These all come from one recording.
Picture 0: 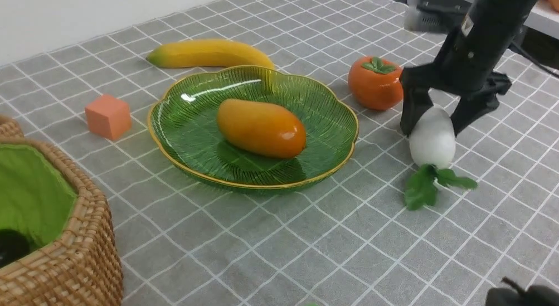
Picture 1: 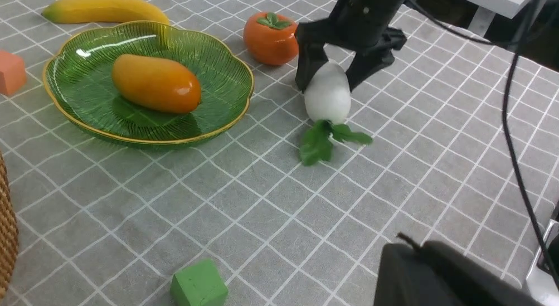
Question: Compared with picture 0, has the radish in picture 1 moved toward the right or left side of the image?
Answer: left

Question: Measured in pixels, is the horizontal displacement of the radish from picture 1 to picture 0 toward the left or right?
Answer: right

